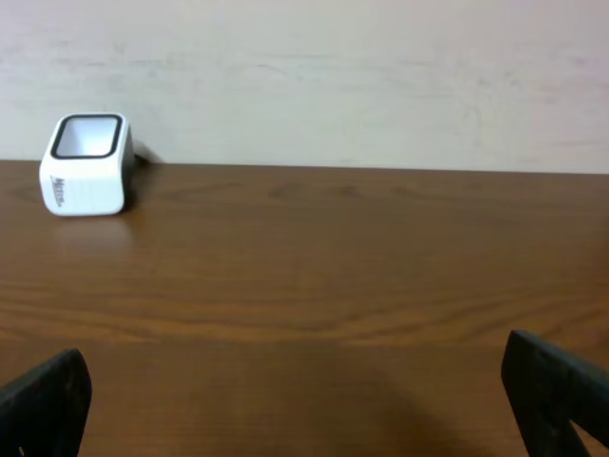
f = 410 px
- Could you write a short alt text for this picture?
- An open black gripper faces a wooden surface with a small white boxy object near a pale wall.
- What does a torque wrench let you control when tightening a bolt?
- How much twisting force is applied
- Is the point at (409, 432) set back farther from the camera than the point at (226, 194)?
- no
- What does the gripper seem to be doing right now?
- Hovering open, holding nothing
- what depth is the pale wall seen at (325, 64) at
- 21.3 inches
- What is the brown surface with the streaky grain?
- A wooden tabletop
